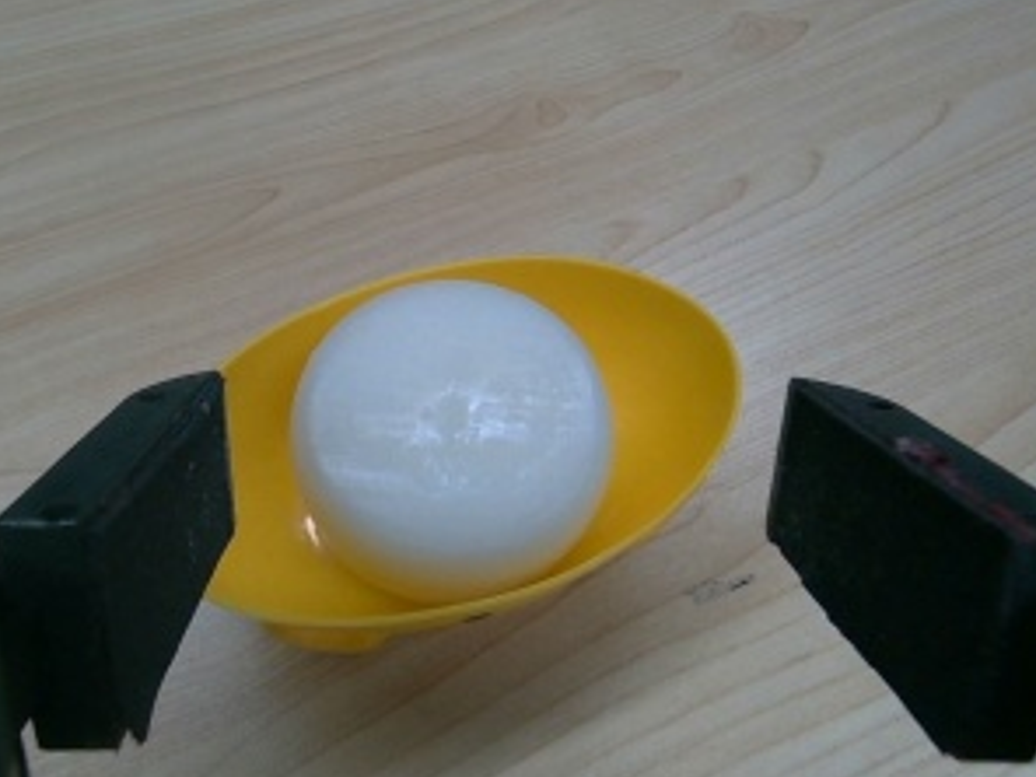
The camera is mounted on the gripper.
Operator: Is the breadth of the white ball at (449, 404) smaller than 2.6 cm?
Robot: No
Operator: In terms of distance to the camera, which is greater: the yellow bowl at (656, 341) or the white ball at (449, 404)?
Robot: The yellow bowl
